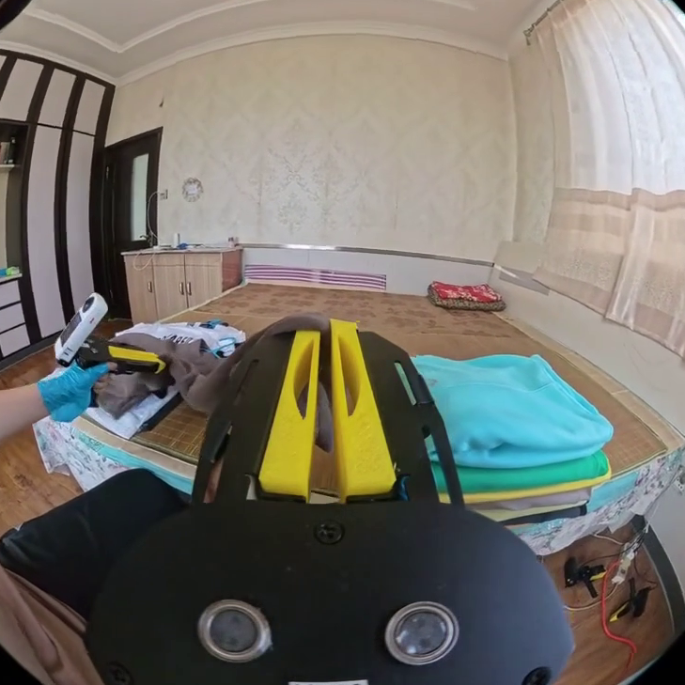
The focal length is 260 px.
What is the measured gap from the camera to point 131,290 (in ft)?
7.55

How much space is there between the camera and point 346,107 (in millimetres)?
1958

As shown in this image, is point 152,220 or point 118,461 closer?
point 118,461

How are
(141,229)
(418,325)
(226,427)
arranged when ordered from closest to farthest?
1. (226,427)
2. (418,325)
3. (141,229)

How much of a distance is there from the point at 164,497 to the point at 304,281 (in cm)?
238.4

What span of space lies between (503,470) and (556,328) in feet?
5.78

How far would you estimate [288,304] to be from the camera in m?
1.93

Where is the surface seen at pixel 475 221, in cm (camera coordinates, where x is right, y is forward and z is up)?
(137.4, 231.3, 120.7)

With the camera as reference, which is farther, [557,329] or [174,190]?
[174,190]

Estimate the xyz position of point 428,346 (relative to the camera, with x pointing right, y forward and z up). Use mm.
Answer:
(451, 1335, -21)

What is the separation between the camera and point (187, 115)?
200.4cm

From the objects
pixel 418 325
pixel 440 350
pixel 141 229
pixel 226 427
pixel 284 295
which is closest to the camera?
pixel 226 427

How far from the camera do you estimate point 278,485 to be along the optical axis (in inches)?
2.37

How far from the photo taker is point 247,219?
2450 millimetres

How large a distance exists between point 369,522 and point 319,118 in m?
2.99

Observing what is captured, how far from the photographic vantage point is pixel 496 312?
214.2 cm

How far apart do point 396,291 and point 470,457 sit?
243.5 cm

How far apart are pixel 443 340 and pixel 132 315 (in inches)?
123.61

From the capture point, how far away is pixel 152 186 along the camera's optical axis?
7.746ft

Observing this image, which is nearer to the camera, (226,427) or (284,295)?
(226,427)

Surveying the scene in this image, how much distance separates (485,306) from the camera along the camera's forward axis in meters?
2.13

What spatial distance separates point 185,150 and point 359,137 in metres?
1.99

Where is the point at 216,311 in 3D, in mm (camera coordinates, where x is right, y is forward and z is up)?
(-856, 1655, 205)
